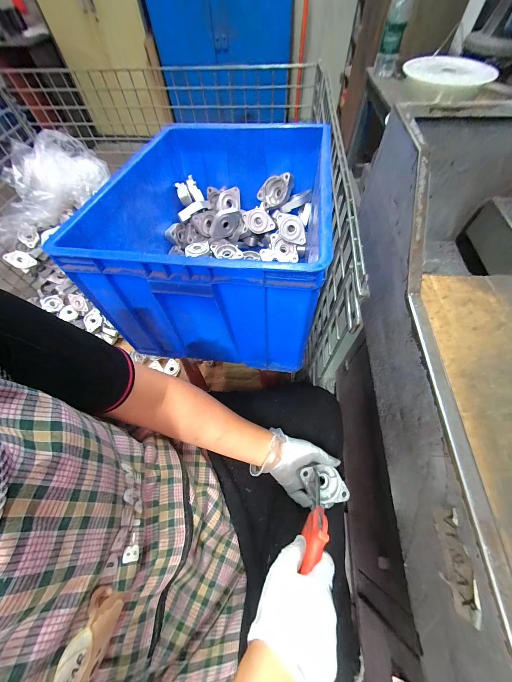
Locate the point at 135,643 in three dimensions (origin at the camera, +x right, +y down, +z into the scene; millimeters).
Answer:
(-131, 329, 269)

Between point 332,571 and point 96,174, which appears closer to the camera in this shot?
point 332,571

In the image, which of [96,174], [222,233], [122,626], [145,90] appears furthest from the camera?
[96,174]

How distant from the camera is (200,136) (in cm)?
63.2

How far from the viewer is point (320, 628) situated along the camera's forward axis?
233mm

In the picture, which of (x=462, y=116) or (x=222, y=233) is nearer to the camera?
(x=462, y=116)

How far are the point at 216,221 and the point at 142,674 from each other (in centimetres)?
81.7

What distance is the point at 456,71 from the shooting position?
1062mm

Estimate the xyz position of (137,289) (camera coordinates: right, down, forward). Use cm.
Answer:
(-18.7, -8.1, 39.3)

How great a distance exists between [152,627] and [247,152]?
899 mm

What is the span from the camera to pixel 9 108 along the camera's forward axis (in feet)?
3.024

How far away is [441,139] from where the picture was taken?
1.439 ft

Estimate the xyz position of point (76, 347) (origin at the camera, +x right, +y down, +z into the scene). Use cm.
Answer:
(-20.1, 0.7, 27.7)

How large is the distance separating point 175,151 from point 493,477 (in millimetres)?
854

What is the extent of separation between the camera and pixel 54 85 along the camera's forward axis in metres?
0.897

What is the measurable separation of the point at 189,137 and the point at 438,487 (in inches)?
33.62

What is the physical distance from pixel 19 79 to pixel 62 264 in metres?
1.098

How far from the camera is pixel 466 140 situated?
43.9 cm

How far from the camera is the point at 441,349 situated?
1.008 ft

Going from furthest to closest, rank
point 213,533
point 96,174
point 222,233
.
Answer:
point 96,174, point 222,233, point 213,533

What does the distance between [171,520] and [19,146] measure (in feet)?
4.623

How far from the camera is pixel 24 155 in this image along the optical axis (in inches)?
37.33

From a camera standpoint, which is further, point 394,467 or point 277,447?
point 277,447
